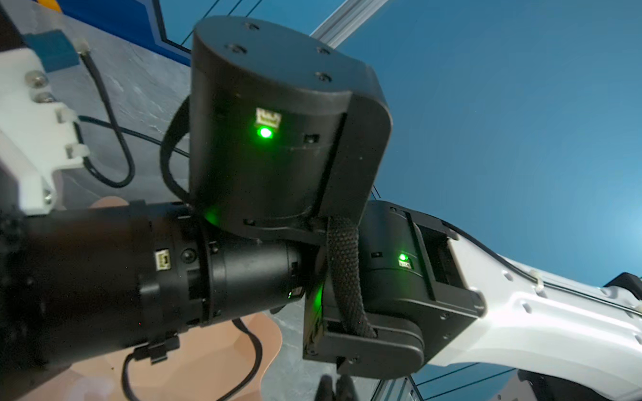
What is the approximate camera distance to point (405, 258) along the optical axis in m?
0.155

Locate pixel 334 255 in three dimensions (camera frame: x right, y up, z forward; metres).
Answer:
(0.006, -0.021, 0.130)

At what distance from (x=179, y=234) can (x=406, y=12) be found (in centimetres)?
77.9

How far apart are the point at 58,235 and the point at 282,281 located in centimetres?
8.5

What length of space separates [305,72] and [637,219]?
762 millimetres

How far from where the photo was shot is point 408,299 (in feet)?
0.455

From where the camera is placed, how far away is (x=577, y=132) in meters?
0.607

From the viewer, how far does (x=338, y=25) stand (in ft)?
2.553

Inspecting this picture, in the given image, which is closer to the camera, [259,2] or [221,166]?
[221,166]

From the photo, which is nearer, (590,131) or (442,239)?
(442,239)

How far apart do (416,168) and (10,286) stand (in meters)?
0.724

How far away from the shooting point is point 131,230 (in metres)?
0.129

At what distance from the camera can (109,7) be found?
0.526 metres

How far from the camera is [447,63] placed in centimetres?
70.7

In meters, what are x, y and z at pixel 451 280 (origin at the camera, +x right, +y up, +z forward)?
(0.071, -0.041, 0.169)

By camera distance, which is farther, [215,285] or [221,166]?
[215,285]

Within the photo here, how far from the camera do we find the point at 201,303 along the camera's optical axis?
0.445 feet

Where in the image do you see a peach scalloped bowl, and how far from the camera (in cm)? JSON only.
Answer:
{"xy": [196, 377], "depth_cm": 34.2}
